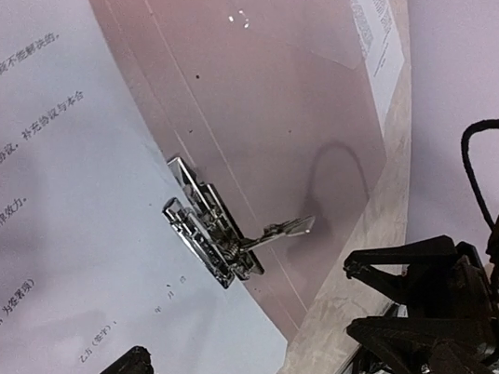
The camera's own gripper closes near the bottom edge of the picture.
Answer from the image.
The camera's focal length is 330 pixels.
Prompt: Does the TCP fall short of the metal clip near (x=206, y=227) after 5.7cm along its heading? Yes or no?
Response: yes

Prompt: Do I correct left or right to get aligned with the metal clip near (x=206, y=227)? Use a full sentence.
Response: The metal clip near (x=206, y=227) is positioned to the gripper's left.

